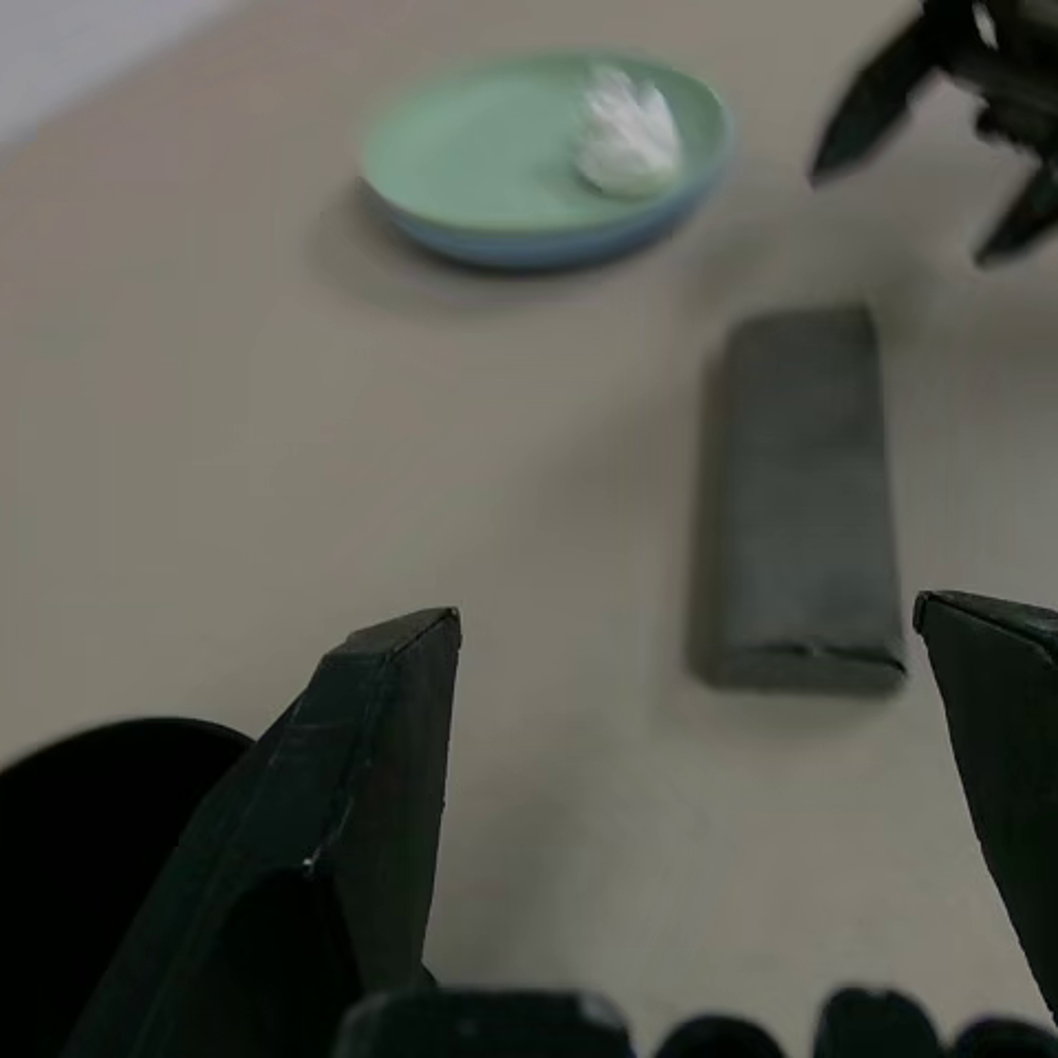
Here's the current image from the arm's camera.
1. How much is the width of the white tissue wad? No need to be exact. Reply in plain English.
It's about 0.05 m across.
